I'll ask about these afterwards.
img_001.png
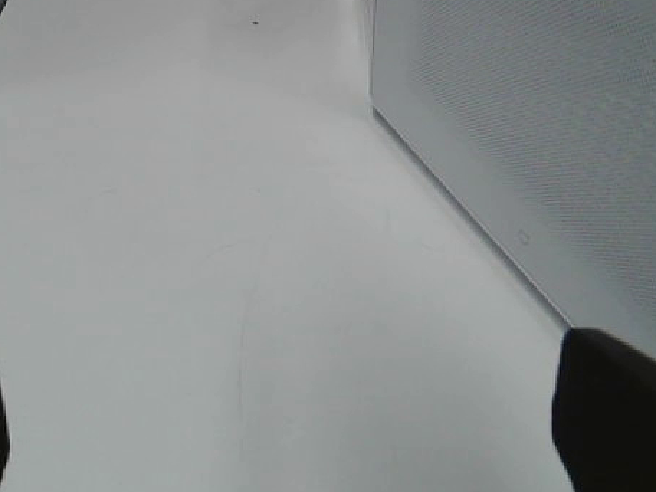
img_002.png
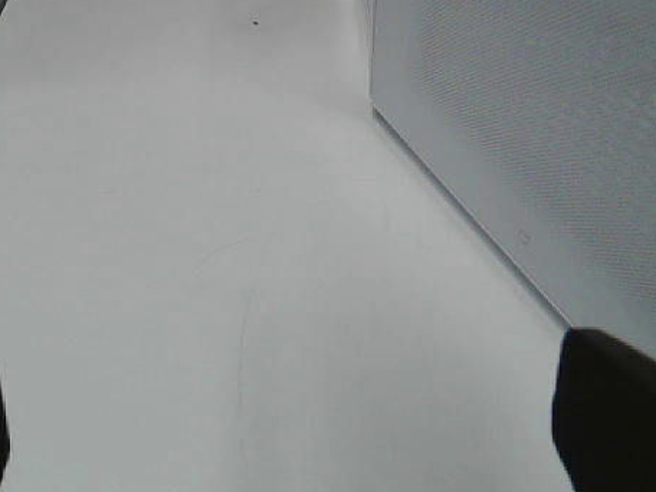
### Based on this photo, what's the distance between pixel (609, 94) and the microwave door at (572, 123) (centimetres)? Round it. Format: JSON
{"result_cm": 3}

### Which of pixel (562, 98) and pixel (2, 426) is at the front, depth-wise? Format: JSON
{"result": "pixel (2, 426)"}

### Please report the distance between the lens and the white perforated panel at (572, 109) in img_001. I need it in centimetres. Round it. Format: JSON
{"result_cm": 35}

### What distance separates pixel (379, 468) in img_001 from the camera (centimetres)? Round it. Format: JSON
{"result_cm": 37}

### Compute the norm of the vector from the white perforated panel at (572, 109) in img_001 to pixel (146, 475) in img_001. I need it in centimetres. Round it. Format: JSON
{"result_cm": 28}

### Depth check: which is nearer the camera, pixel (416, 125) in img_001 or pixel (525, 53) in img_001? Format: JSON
{"result": "pixel (525, 53) in img_001"}

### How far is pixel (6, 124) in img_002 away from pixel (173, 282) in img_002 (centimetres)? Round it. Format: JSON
{"result_cm": 23}

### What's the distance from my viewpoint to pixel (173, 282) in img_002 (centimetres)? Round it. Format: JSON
{"result_cm": 45}

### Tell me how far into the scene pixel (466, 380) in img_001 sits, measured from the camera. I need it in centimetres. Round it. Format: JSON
{"result_cm": 40}

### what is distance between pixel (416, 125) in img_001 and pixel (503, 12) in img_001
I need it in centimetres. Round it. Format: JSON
{"result_cm": 14}

